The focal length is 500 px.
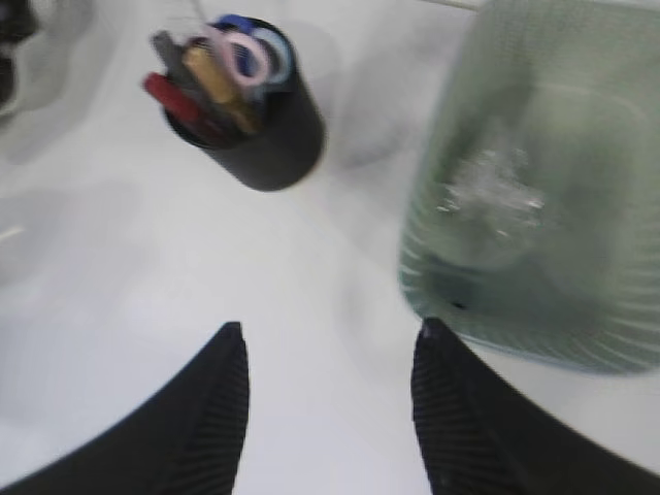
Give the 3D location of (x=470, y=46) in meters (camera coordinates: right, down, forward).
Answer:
(0.093, -0.121, 0.341)

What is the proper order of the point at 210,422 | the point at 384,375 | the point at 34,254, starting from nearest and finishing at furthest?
the point at 210,422, the point at 384,375, the point at 34,254

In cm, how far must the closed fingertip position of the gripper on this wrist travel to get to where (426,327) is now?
2.4

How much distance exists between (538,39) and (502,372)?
22.1 cm

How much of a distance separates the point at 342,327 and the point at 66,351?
0.683ft

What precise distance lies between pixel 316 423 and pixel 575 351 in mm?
173

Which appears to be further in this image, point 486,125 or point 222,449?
point 486,125

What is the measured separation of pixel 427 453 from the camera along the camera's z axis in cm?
10.7

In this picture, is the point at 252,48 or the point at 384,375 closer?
the point at 252,48

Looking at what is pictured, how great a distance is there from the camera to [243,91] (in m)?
0.300

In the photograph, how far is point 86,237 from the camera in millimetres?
397

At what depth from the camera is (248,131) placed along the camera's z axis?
31.6 centimetres

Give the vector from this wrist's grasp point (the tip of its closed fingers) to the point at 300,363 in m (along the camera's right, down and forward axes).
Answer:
(-0.021, 0.070, 0.235)

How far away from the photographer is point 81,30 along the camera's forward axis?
0.439m

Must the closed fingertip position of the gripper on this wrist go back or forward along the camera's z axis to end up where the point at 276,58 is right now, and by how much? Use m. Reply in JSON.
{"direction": "forward", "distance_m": 0.178}

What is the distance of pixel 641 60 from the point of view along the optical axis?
315 millimetres

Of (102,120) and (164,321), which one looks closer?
(164,321)

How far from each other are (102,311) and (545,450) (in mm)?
375

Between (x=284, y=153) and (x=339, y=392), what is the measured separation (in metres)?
0.169

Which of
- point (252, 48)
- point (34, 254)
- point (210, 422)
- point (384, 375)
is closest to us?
point (210, 422)

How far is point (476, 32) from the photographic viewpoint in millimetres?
331

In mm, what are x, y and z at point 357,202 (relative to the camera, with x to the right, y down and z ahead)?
(18, -19, 371)

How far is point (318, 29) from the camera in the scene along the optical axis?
0.405m

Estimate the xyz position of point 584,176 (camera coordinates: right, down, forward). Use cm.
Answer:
(17.0, -3.5, 34.4)

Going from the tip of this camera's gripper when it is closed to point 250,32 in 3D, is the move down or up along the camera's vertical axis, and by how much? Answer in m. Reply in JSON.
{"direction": "up", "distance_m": 0.138}

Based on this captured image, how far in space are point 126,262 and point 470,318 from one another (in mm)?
255

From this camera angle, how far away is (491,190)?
348 millimetres
